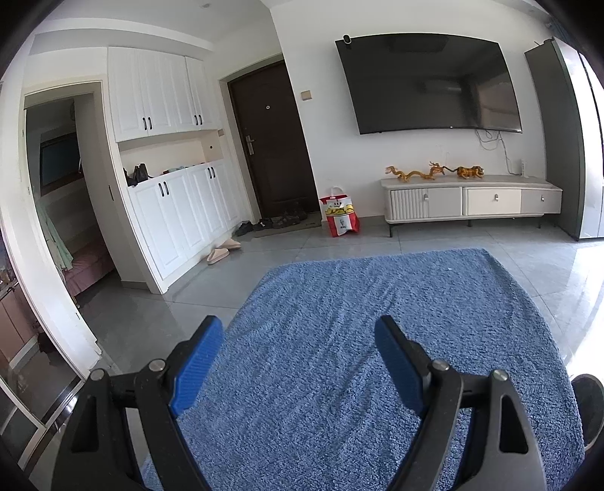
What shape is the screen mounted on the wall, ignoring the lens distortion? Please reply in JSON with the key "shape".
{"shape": "rectangular"}
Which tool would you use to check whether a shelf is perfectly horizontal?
A spirit level
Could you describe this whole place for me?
This is a bright living area with white walls, a shiny grey tiled floor and a big fluffy blue rug in the middle. White cupboards and an entrance door with shoes nearby are on the left, while a wall-mounted TV hangs above a low cabinet on the right. Two gripper fingers with blue inner pads reach in from the bottom of the view.
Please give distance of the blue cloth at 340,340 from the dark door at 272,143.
8.9 feet.
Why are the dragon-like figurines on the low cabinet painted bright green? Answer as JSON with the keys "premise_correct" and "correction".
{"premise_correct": false, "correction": "The figurines are golden, not bright green."}
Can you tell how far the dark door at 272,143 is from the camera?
8.5 feet.
